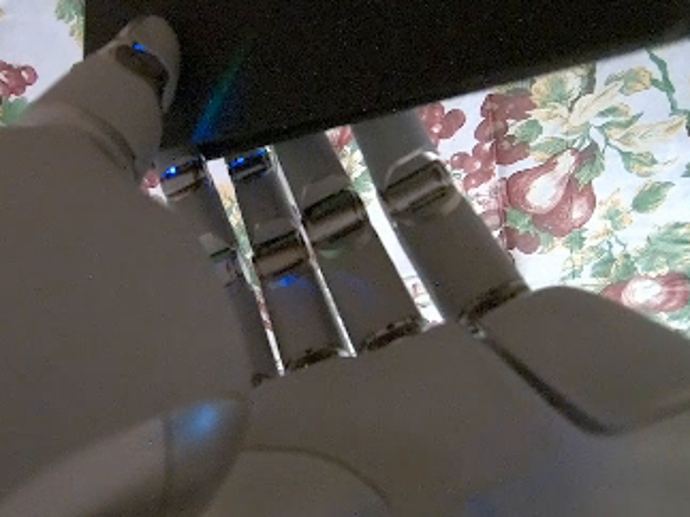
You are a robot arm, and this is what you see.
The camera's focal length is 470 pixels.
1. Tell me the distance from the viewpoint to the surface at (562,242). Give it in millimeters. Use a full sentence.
In this image, the depth of the surface at (562,242) is roughly 574 mm.
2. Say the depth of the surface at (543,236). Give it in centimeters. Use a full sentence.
Along the camera's viewing axis, the surface at (543,236) is 56.8 cm out.
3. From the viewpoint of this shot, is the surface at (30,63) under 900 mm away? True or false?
true
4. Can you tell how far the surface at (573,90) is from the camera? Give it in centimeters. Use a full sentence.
From the lens, the surface at (573,90) is about 47.7 cm away.
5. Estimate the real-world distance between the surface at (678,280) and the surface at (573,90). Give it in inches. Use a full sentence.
As the crow flies, the surface at (678,280) to the surface at (573,90) is 10.3 in.
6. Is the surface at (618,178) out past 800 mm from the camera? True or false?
false
